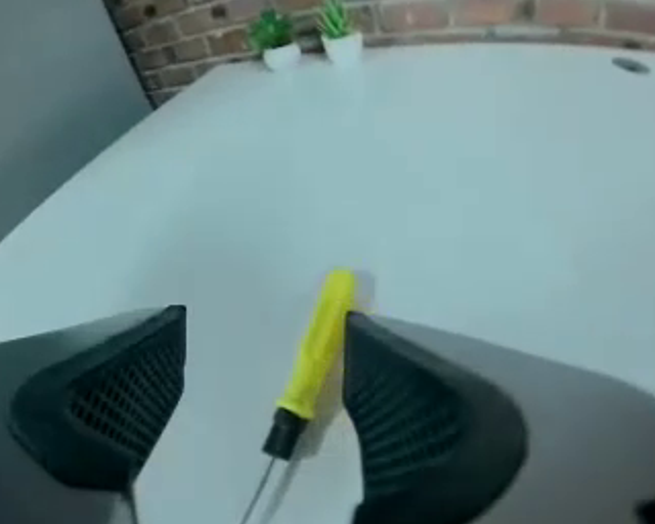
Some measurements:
Is the white table at [527, 183] at less than 50 cm from the camera? Write 1 for yes and 0 for no.
Answer: 1
Is the spot at [506, 19] at less than 80 cm from the camera? Write 1 for yes and 0 for no.
Answer: 1
Is the spot at [105, 299] at less than 9 cm from the camera? Write 1 for yes and 0 for no.
Answer: 0
Is the yellow-handled screwdriver at [316, 367] at less than 6 cm from the camera? Write 1 for yes and 0 for no.
Answer: 0
Is the spot at [510, 123] at less than 20 cm from the camera? Write 1 for yes and 0 for no.
Answer: 0
